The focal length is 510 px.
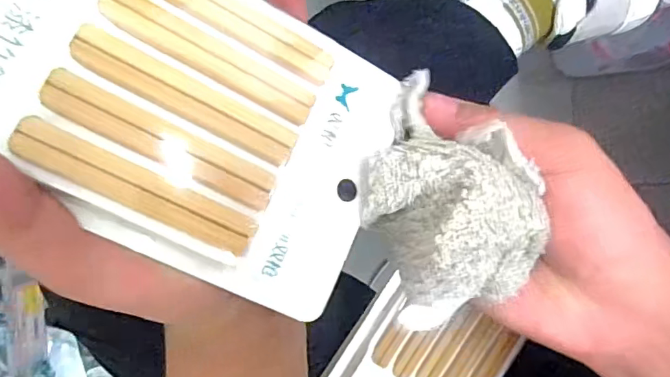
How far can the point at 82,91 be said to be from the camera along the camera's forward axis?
16.4 cm

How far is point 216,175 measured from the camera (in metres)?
0.175

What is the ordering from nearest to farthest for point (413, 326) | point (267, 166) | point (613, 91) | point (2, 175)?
1. point (2, 175)
2. point (267, 166)
3. point (413, 326)
4. point (613, 91)

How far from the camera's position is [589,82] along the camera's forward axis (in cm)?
92.4

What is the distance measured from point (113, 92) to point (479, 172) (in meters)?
0.127

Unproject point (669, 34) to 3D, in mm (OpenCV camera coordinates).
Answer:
(461, -213, 700)

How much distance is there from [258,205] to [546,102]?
0.912m

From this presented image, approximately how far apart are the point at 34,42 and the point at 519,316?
20.5 centimetres

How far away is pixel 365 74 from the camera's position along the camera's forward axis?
0.218 meters

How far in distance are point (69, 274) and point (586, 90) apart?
0.965 m

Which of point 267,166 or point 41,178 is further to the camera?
point 267,166

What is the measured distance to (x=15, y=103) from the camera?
6.14 inches

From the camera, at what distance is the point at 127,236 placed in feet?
0.567

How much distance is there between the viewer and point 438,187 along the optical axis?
0.190m

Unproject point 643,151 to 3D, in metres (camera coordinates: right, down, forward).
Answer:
(0.571, -0.069, 0.937)

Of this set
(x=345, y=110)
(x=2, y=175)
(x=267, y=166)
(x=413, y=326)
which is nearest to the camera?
(x=2, y=175)

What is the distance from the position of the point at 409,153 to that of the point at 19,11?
138mm

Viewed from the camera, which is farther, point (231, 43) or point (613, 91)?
point (613, 91)

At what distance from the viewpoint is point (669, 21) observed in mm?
690

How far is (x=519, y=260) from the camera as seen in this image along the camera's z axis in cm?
19.8

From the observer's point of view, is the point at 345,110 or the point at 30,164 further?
the point at 345,110

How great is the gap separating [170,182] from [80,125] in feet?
0.108

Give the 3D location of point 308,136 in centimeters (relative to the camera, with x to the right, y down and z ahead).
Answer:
(-1.1, -2.1, 20.5)
